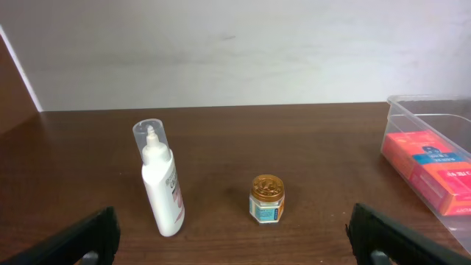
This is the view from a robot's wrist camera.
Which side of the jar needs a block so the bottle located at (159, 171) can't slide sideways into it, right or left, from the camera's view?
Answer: Left.
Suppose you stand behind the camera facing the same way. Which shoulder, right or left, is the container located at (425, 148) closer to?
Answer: Right.
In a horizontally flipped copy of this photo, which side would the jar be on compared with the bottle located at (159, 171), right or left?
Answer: Left.
